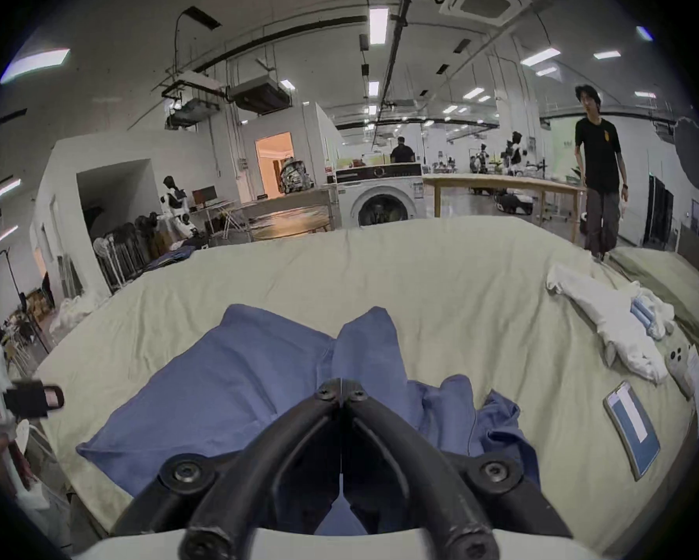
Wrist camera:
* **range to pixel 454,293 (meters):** 0.41
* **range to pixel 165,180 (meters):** 2.64
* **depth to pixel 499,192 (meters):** 3.53
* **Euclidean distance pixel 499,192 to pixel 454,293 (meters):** 4.50
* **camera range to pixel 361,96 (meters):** 5.67
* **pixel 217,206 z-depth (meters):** 4.62
